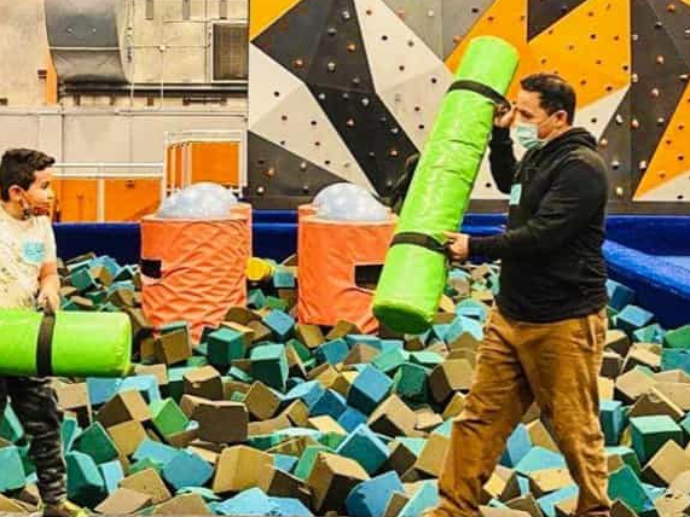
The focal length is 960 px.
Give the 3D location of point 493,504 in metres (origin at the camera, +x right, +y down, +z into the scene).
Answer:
(0.43, 0.72, 2.89)

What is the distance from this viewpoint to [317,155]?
27.3 feet

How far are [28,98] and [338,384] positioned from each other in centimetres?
1037

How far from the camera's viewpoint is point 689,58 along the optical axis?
8471mm

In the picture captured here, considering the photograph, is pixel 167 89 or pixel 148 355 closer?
pixel 148 355

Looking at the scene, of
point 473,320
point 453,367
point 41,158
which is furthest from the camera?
point 473,320

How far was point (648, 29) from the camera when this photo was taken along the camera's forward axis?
8432 mm

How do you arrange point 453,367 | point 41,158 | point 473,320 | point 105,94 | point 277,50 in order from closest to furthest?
point 41,158, point 453,367, point 473,320, point 277,50, point 105,94

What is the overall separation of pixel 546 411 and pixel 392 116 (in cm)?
613

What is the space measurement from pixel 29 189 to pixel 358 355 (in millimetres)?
2472

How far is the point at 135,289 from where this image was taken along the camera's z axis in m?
6.00

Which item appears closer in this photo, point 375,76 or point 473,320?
point 473,320

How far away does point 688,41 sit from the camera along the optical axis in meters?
8.46

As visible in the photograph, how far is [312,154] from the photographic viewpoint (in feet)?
27.3

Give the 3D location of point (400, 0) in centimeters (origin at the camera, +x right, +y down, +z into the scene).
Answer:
(48, -225, 835)

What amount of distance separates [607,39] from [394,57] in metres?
1.83

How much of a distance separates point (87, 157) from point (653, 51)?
7258mm

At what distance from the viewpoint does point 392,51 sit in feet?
27.3

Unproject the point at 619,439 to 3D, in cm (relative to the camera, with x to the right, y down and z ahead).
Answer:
(100, 66, 364)

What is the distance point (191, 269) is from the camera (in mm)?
5065

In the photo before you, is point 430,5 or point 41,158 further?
point 430,5

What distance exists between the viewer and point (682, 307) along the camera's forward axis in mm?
5065

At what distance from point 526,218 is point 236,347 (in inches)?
91.9
